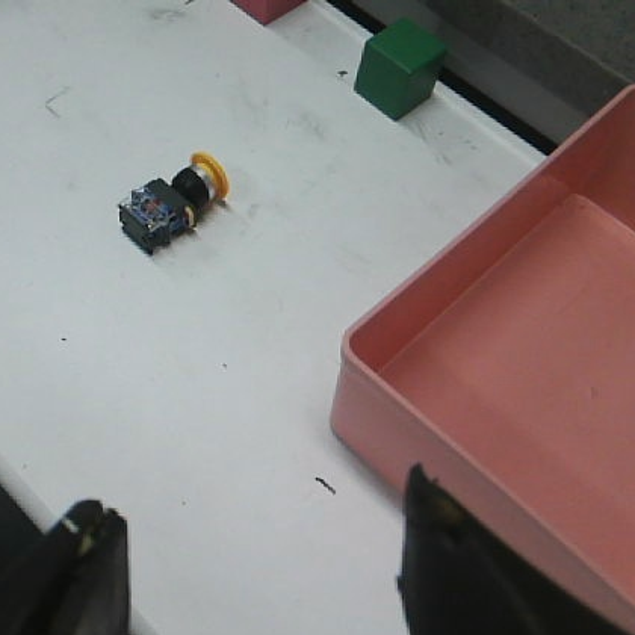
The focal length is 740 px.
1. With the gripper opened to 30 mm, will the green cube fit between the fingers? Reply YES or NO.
NO.
